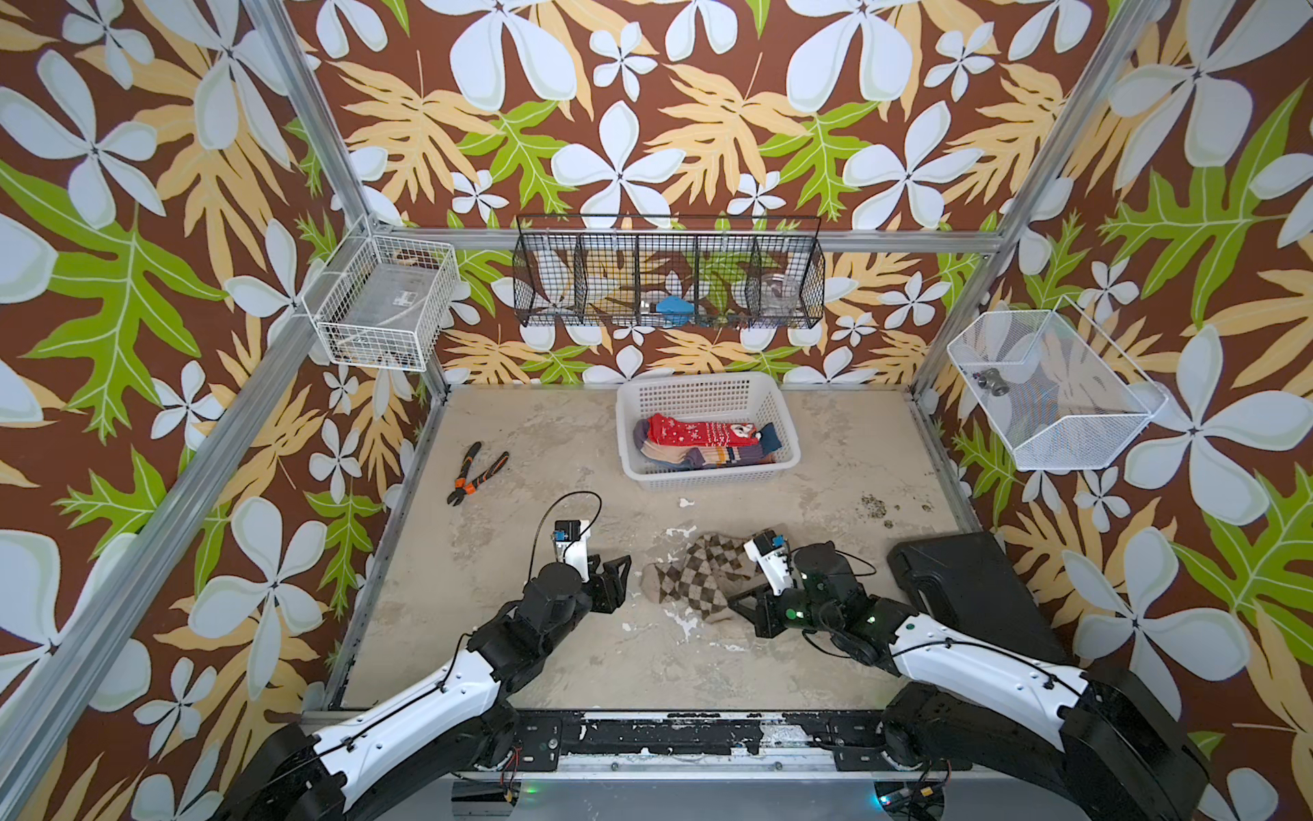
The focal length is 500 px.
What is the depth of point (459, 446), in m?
1.119
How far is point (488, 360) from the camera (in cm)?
120.3
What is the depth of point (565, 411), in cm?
118.9
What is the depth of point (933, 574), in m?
0.860
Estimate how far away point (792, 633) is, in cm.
86.9
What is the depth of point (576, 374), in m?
1.248
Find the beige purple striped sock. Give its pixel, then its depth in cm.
(763, 451), 104.9 cm
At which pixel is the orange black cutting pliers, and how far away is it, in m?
(463, 487), 1.034 m
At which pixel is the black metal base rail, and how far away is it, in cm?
(855, 741), 75.4 cm
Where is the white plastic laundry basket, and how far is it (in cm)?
(710, 425), 109.9 cm
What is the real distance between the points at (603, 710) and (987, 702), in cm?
52.7
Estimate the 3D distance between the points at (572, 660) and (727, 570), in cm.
31.1
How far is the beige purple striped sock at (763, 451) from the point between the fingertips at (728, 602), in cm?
34.8
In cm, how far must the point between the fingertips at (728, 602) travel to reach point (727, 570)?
9.8
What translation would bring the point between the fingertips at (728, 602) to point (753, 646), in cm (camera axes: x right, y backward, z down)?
4.6, -2.9, 8.4
